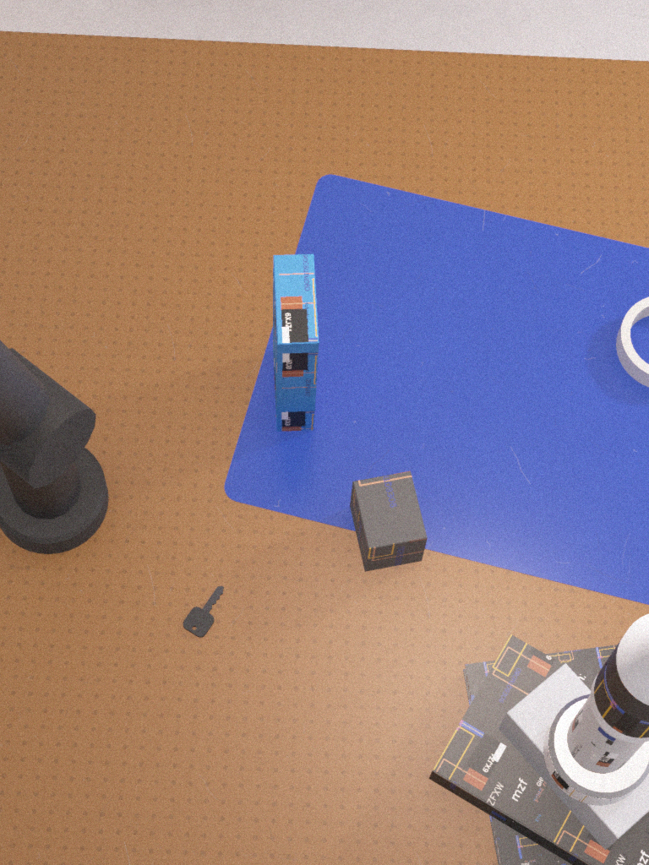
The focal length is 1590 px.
Tell me the distance from the camera to the key at pixel <202, 616>. [m] Return JSON. -> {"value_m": 1.45}
farther from camera: the point at <454, 44> than the box at pixel <388, 521>? Return JSON. -> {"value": true}
From the camera, how far is the point at <56, 161>? [m] Return JSON. -> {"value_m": 1.65}
Looking at this photo, what's the depth of the point at <640, 329>? [m] Return JSON. -> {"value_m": 1.59}
Looking at this photo, what's the depth of the point at <589, 681>? [m] Return JSON. -> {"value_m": 1.39}
Is distance camera to the point at <522, 857> smaller than 0.82 m? Return JSON. -> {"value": false}
